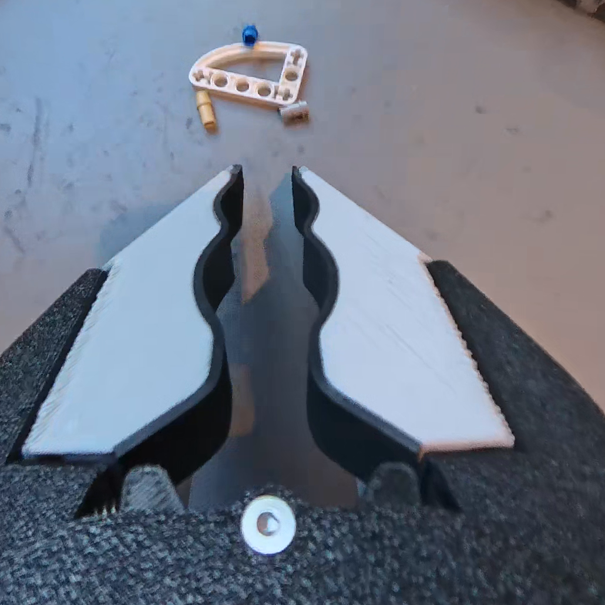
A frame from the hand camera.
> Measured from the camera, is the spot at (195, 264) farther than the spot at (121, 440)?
Yes.
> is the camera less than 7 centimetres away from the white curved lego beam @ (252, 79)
No.
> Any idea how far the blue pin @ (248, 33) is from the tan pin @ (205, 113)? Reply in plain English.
Straight-line distance, the blue pin @ (248, 33) to the tan pin @ (205, 113): 3.3 centimetres.
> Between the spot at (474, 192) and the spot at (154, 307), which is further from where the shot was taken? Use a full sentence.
Seen from the camera, of the spot at (154, 307) and the spot at (474, 192) the further one is the spot at (474, 192).
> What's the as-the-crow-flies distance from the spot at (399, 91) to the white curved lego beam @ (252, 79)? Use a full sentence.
The estimated distance from the white curved lego beam @ (252, 79) to the spot at (399, 91) is 5.3 centimetres.
